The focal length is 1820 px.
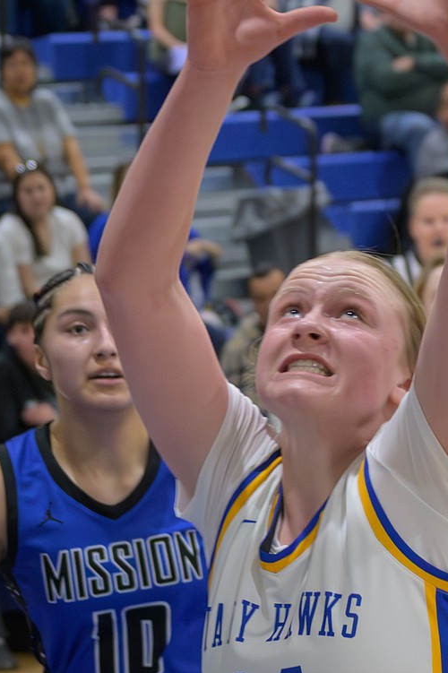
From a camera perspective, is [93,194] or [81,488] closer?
[81,488]

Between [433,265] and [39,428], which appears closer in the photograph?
[39,428]

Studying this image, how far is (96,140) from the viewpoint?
12.3 metres

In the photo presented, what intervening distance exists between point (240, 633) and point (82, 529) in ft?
3.90

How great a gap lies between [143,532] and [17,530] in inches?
9.7

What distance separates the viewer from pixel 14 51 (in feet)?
36.4

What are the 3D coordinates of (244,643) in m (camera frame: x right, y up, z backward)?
(0.03, -0.41, -2.42)

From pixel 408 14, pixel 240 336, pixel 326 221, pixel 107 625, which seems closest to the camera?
pixel 408 14

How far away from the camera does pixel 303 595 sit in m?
2.39

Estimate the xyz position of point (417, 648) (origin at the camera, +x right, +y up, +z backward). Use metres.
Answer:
(0.25, -0.40, -2.31)

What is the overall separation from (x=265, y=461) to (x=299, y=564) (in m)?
0.29

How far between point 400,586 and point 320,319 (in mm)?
406

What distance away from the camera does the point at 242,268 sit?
11433 mm

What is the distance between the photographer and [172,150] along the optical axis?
2.54 meters

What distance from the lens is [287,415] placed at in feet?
8.17

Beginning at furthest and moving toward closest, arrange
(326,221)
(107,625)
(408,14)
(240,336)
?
1. (326,221)
2. (240,336)
3. (107,625)
4. (408,14)

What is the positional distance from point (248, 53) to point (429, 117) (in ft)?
32.1

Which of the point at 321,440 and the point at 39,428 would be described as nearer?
the point at 321,440

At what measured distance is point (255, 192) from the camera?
11.4m

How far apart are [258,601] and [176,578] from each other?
115 cm

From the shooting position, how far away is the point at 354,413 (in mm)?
2519

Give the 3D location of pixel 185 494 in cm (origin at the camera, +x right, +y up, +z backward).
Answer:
(-6, -24, -275)

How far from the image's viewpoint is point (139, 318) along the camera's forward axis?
2.61 metres
